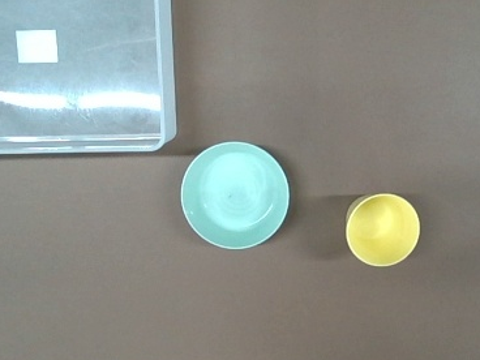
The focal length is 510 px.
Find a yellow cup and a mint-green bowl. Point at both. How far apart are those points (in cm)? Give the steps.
Yellow cup: at (381, 221), depth ≈ 59.5 cm
Mint-green bowl: at (236, 188), depth ≈ 59.7 cm
Difference across the image ≈ 17.4 cm
Depth difference = 59.7 - 59.5 = 0.2 cm
Distance = √(difference across the image² + depth difference²) = √(17.4² + 0.2²) = 17.4 cm
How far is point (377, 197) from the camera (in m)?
0.576
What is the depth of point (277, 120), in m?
0.587
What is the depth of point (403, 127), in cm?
58.9
